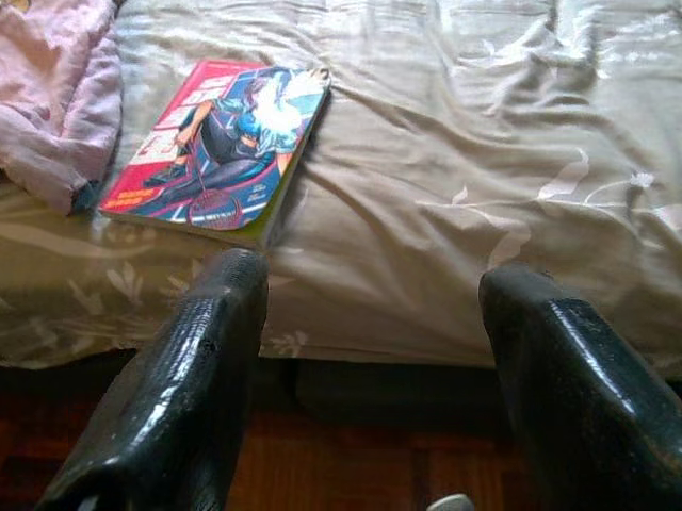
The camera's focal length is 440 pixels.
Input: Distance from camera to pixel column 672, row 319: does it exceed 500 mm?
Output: No
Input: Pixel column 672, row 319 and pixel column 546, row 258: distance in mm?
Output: 113 mm
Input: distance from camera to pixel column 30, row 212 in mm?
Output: 366 mm
